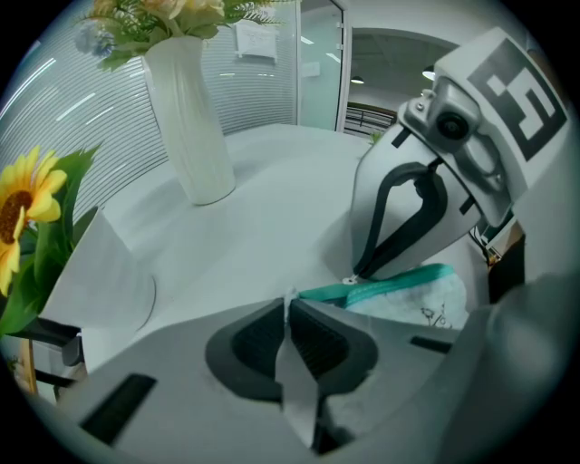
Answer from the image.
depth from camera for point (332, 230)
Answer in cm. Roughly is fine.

approx. 16 cm

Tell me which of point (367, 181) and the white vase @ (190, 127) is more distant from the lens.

the white vase @ (190, 127)

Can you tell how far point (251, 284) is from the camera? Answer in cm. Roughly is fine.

approx. 12 cm

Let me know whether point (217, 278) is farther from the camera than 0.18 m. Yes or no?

no

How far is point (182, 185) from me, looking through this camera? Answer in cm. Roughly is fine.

approx. 18 cm

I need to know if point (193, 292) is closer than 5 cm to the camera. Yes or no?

no

